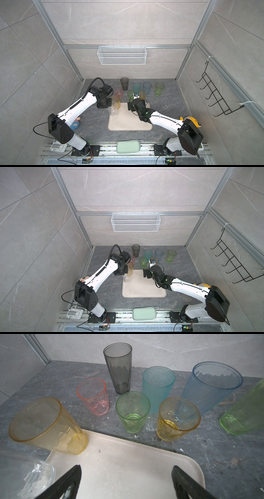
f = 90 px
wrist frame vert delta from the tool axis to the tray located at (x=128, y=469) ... Down by 12.4 centimeters
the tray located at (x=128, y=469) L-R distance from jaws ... Right by 0.2 centimeters
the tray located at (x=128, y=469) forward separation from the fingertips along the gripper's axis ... 8.8 centimeters
